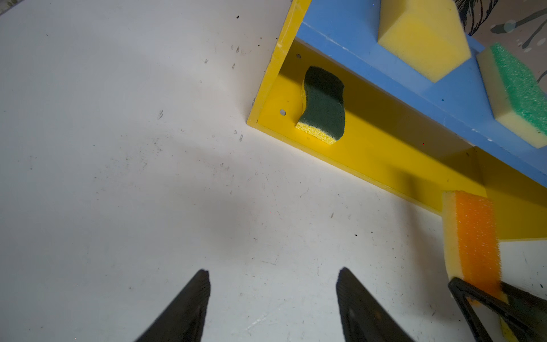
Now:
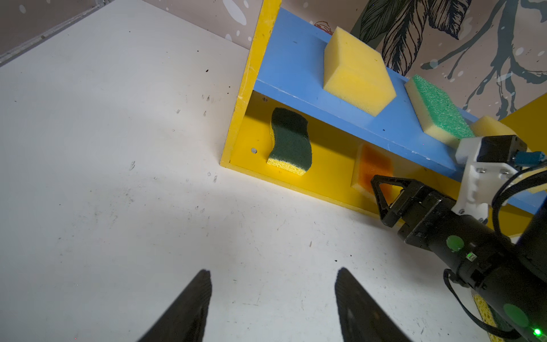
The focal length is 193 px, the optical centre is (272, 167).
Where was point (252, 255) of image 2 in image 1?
[273, 218]
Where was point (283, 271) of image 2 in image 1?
[302, 237]
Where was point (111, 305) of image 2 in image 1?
[142, 244]
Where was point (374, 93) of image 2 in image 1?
[441, 53]
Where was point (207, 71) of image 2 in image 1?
[237, 17]
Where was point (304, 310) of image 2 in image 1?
[319, 276]
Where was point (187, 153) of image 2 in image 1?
[213, 107]
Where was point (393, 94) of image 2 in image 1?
[465, 55]
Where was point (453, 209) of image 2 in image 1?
moved
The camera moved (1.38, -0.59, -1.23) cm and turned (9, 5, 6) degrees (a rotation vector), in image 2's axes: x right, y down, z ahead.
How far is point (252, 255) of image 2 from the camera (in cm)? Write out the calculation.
In image 1: (273, 218)
Lens distortion: small, but non-square pixels can throw off triangulation
Depth ≈ 23.5 cm
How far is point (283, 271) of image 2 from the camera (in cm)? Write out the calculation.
In image 1: (302, 237)
Lens distortion: small, but non-square pixels can throw off triangulation
Depth ≈ 23.9 cm
